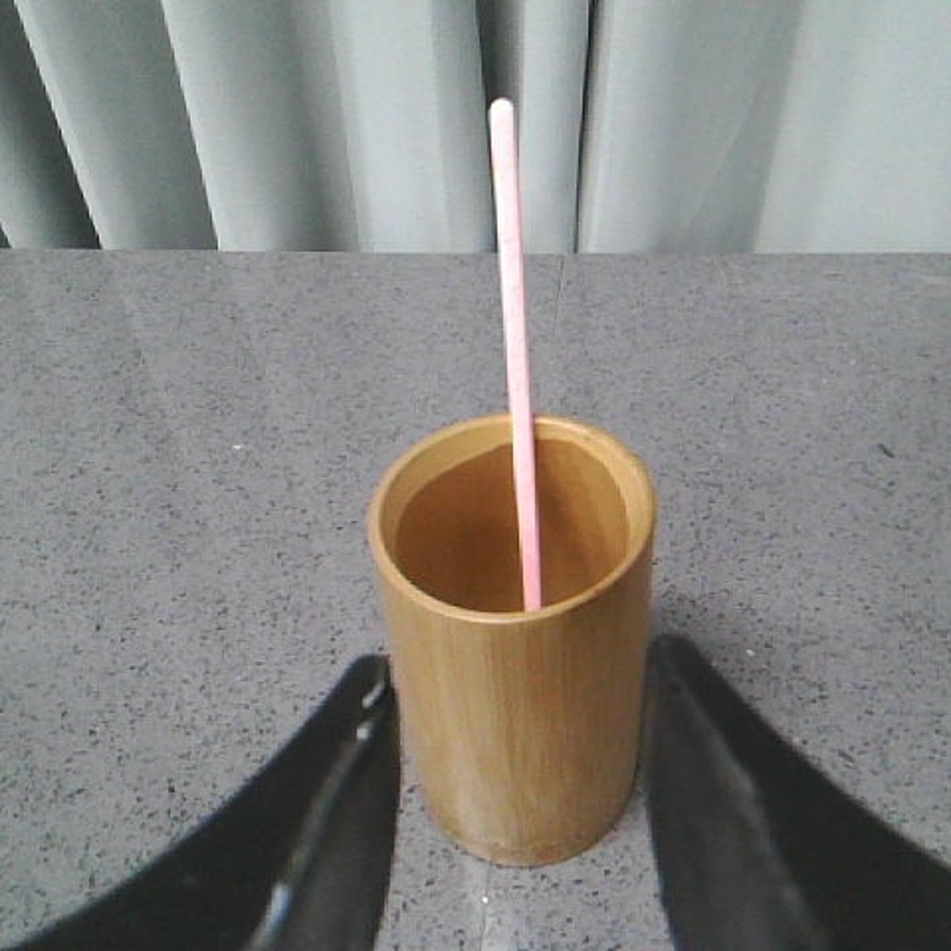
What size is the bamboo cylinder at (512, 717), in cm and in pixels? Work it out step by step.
Real span ≈ 12.7 cm
Endpoints: (512, 476), (512, 864)
Apparent span = 864 - 476 = 388 px
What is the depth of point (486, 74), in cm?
59.1
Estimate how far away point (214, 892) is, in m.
0.068
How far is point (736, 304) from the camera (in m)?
0.577
